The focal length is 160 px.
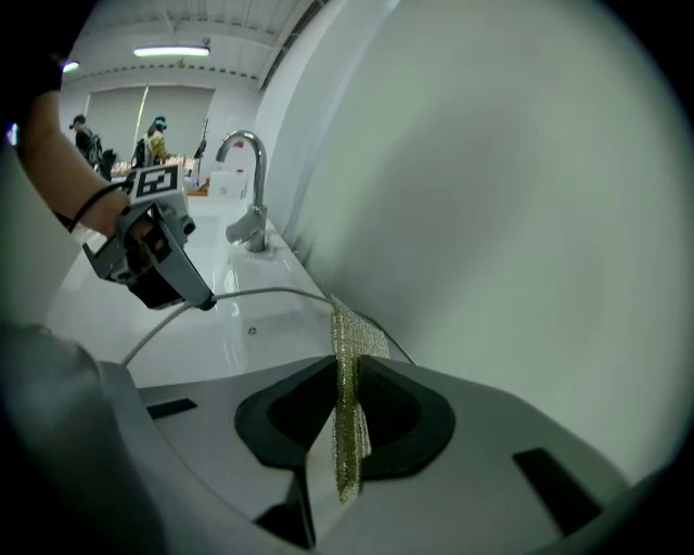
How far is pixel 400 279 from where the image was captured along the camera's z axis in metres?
0.293

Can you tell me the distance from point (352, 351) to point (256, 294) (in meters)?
0.239

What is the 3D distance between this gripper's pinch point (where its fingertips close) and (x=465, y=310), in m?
0.206

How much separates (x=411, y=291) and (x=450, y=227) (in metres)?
0.125

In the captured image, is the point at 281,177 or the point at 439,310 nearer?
the point at 439,310

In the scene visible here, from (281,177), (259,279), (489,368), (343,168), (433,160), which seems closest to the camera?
(489,368)

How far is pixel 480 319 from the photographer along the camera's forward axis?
0.192 metres

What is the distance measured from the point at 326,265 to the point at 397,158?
32.0 cm

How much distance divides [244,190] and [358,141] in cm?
136.1

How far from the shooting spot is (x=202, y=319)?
11.08 inches

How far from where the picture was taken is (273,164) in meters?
0.488

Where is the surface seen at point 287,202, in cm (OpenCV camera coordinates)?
(-24.4, -29.5, 59.8)

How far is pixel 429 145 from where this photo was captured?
0.231 meters

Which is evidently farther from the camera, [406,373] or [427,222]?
[427,222]

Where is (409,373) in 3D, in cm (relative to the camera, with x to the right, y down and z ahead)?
(3.3, 5.3, 7.8)

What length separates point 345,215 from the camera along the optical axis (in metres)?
0.406

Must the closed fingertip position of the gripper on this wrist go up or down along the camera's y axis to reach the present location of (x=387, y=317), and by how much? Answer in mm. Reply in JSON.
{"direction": "down", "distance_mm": 29}

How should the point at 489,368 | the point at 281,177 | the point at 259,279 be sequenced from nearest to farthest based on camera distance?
the point at 489,368
the point at 259,279
the point at 281,177

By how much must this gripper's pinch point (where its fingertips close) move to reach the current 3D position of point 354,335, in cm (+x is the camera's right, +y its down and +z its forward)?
(1.1, -0.8, 1.3)

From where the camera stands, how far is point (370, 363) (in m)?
0.094

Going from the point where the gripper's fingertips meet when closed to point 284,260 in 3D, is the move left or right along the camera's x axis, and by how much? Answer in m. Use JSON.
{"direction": "left", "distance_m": 0.126}

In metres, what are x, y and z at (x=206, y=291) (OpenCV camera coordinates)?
(-0.160, 0.017, 0.149)

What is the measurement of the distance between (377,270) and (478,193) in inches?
8.82

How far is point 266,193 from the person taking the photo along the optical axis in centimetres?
53.6

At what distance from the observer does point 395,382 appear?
0.232ft

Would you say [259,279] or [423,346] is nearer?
[423,346]
